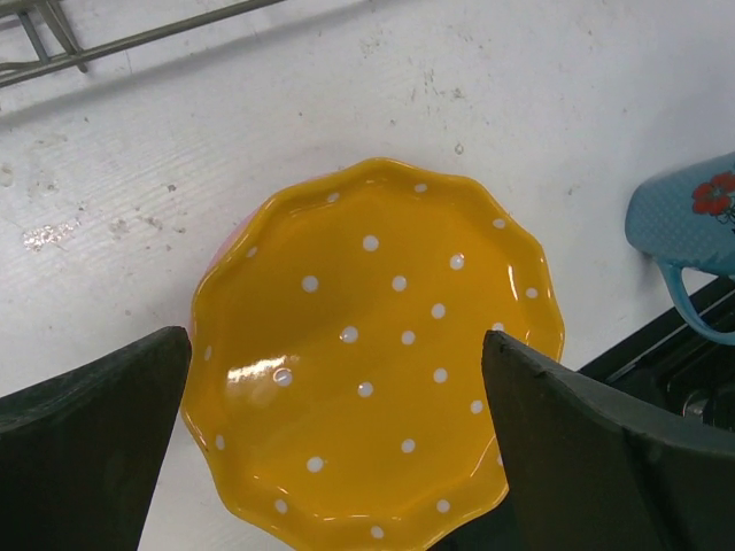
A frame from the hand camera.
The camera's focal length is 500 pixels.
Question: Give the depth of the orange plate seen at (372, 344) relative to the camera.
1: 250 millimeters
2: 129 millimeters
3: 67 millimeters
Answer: 1: 250 millimeters

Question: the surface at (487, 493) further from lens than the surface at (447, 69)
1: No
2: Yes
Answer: 1: No

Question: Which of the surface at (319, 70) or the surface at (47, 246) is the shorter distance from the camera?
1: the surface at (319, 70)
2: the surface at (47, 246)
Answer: 2: the surface at (47, 246)

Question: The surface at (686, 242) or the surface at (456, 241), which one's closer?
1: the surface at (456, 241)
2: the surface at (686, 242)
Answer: 1: the surface at (456, 241)

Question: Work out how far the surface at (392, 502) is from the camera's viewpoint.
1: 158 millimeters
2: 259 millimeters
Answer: 2: 259 millimeters

